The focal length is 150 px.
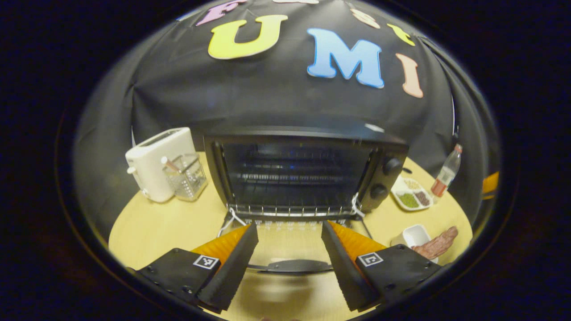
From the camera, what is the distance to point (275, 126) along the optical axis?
205mm

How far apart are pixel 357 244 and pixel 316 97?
51.9 centimetres

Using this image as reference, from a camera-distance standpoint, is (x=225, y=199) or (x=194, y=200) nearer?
(x=225, y=199)

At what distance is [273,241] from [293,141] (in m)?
0.20

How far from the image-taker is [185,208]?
28.5 centimetres

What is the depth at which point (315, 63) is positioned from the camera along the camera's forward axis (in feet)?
1.30

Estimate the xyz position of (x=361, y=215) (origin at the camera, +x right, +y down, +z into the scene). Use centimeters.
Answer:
(15.9, 12.5, 25.6)

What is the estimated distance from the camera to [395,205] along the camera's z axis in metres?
0.29

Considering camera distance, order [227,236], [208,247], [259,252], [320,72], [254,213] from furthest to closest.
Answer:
[320,72] > [254,213] > [259,252] > [227,236] > [208,247]

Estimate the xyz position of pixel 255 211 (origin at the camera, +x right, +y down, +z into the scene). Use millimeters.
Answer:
(-60, 103, 257)

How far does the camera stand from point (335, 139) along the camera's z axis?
0.18 m

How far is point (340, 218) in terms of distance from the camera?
0.865 ft

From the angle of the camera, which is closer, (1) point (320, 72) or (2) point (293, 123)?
(2) point (293, 123)

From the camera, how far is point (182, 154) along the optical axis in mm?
337

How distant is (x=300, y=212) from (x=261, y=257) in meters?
0.12

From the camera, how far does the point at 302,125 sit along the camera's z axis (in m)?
0.22

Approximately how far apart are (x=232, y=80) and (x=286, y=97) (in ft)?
0.72

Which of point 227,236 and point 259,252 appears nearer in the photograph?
point 227,236

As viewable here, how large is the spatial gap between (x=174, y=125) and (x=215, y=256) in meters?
0.68

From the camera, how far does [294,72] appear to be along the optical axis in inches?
16.32

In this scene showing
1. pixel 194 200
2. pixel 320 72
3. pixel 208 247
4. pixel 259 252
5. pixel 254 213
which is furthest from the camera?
pixel 320 72

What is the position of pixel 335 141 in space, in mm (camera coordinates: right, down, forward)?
(67, -35, 183)

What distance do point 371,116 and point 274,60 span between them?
1.512ft
